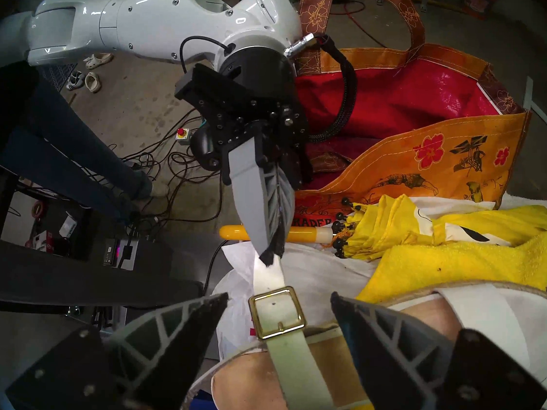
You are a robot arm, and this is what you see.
> What's the grasp width for the stiff buckle?
Approx. 0.028 m.
> Could you estimate how far the stiff buckle is from the camera?
Approx. 0.131 m.
